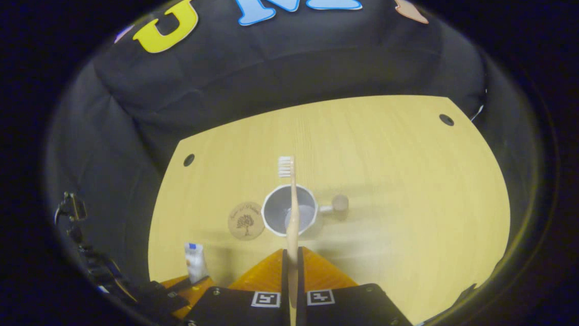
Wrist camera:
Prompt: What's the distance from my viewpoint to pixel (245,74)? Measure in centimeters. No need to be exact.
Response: 47 cm.

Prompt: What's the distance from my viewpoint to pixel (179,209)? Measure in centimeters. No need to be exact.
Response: 40 cm.

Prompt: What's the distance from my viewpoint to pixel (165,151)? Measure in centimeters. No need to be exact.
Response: 84 cm.

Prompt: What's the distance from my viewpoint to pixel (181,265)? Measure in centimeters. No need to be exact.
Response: 29 cm.

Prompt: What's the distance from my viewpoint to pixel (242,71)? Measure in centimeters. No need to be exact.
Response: 46 cm.

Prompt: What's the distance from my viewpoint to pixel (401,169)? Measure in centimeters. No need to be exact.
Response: 30 cm.

